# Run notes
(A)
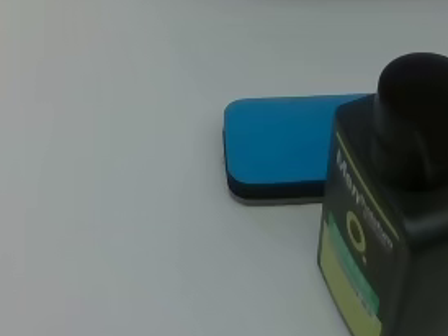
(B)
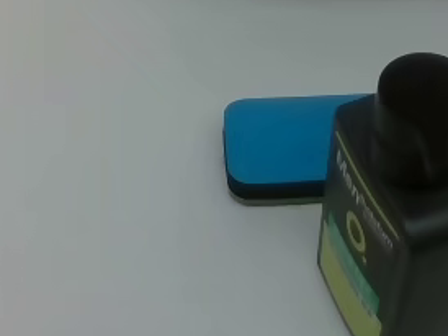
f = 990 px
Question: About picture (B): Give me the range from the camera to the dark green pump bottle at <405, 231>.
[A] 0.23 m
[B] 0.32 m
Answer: [B]

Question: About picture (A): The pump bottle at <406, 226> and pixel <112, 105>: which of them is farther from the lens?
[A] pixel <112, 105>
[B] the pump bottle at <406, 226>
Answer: [A]

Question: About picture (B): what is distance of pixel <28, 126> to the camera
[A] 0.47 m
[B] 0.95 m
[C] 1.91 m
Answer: [A]

